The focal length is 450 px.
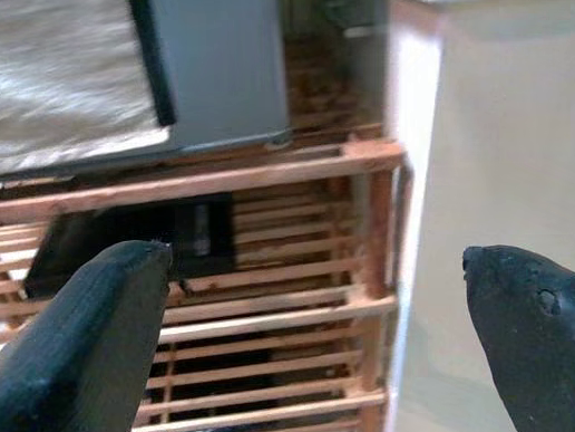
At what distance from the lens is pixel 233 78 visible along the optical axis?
1.213 feet

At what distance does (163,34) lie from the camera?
13.32 inches

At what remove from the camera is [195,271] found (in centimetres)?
55.3

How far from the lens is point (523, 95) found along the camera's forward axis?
0.348 meters

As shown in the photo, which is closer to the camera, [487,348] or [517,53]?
[487,348]

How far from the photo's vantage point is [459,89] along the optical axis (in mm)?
342

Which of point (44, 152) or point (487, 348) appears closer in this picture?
point (487, 348)

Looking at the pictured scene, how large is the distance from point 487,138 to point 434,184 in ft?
0.187

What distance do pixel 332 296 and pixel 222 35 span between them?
321mm

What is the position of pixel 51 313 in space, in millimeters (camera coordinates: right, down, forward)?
(-35, 14, 66)

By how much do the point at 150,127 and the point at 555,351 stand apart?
0.354 metres

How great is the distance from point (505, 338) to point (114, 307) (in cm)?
7.1

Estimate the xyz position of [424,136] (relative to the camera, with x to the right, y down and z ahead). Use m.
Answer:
(0.114, -0.066, 0.374)

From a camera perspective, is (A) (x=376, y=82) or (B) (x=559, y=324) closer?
(B) (x=559, y=324)

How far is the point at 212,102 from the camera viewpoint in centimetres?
37.6

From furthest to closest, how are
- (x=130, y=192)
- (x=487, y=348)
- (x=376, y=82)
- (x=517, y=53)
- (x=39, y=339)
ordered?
(x=376, y=82) > (x=130, y=192) > (x=517, y=53) > (x=487, y=348) > (x=39, y=339)

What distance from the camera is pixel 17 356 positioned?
6.0 centimetres

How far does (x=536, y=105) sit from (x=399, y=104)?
0.114m

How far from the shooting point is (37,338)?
6.2 cm

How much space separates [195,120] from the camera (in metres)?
0.380

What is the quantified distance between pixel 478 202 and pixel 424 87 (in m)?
0.123

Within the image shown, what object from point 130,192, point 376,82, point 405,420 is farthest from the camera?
point 405,420

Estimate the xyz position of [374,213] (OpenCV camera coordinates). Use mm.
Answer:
(88, -3, 451)
